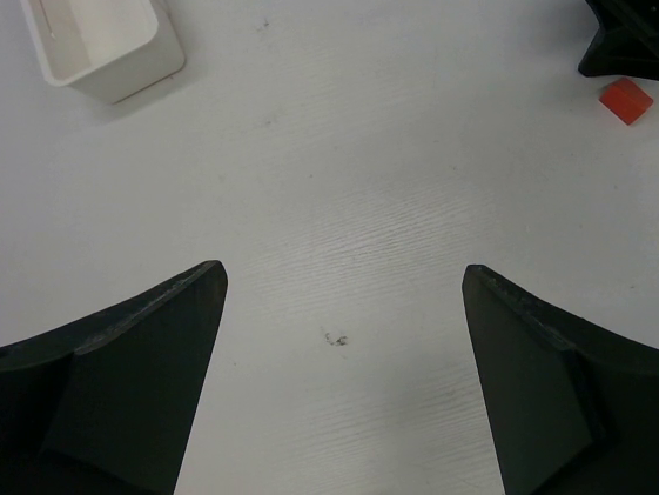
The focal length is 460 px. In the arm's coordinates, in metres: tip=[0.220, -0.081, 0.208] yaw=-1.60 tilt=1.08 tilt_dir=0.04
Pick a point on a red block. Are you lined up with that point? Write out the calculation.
Red block: at (621, 95)
Where the gripper would land if it went straight down: (385, 294)
Offset right in the image ≈ 0.175 m
Offset up in the image ≈ 0.142 m
Image right, in the arm's axes = (cos(yaw), sin(yaw)) = (cos(-1.60), sin(-1.60)) = (-0.029, -1.000)
Image up, in the arm's axes = (-sin(yaw), cos(yaw)) = (1.000, -0.029)
Move = offset right × image right + offset up × image up = 0.175 × (-0.029, -1.000) + 0.142 × (1.000, -0.029) = (0.137, -0.179) m
New position = tip + move = (0.220, -0.081) + (0.137, -0.179) = (0.357, -0.260) m
Distance to move = √(0.137² + (-0.179)²) = 0.225 m
Lined up (within 0.02 m)? 0.225 ≥ 0.02, so no
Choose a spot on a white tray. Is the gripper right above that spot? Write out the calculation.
White tray: at (95, 7)
Where the gripper would land if it went straight down: (385, 294)
Offset right in the image ≈ -0.267 m
Offset up in the image ≈ 0.259 m
Image right, in the arm's axes = (cos(yaw), sin(yaw)) = (cos(-1.60), sin(-1.60)) = (-0.029, -1.000)
Image up, in the arm's axes = (-sin(yaw), cos(yaw)) = (1.000, -0.029)
Move = offset right × image right + offset up × image up = -0.267 × (-0.029, -1.000) + 0.259 × (1.000, -0.029) = (0.267, 0.259) m
New position = tip + move = (0.220, -0.081) + (0.267, 0.259) = (0.487, 0.178) m
Distance to move = √(0.267² + 0.259²) = 0.372 m
Lined up (within 0.02 m)? 0.372 ≥ 0.02, so no
